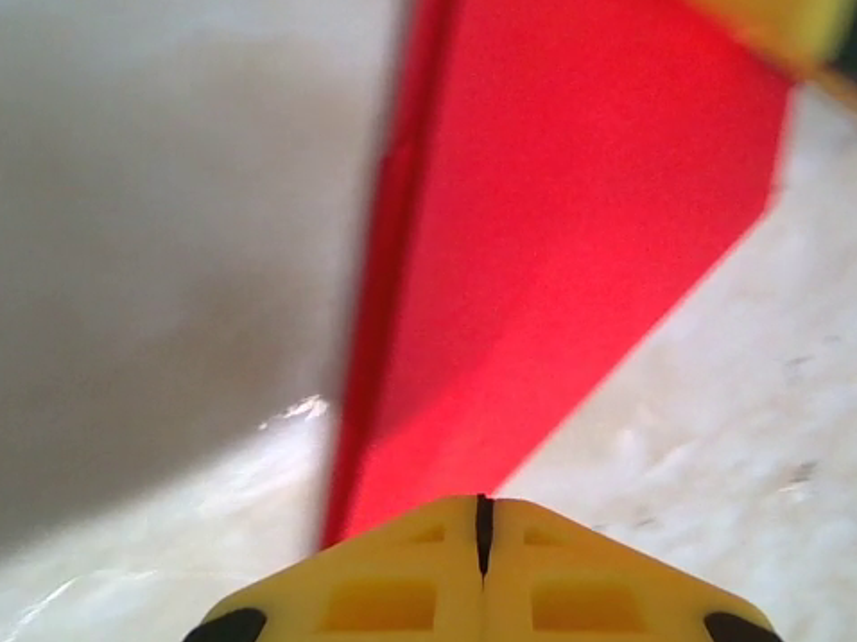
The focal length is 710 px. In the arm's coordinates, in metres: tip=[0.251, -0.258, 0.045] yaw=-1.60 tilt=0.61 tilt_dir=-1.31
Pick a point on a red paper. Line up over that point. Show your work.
Red paper: pixel (581, 203)
Spot straight below the gripper: (383, 440)
Error right in the image ≈ 0.040 m
Error up in the image ≈ 0.036 m
Image right, in the arm's axes = (cos(yaw), sin(yaw)) = (cos(-1.60), sin(-1.60)) = (-0.029, -1.000)
Image up, in the arm's axes = (-sin(yaw), cos(yaw)) = (1.000, -0.029)
Move = error right * image right + error up * image up = 0.040 * (-0.029, -1.000) + 0.036 * (1.000, -0.029) = (0.035, -0.041) m
New position = tip + move = (0.251, -0.258) + (0.035, -0.041) = (0.286, -0.299) m
Distance to move = sqrt(0.035^2 + (-0.041)^2) = 0.054 m
Already lined up (within 0.02 m)? 0.054 >= 0.02, so no
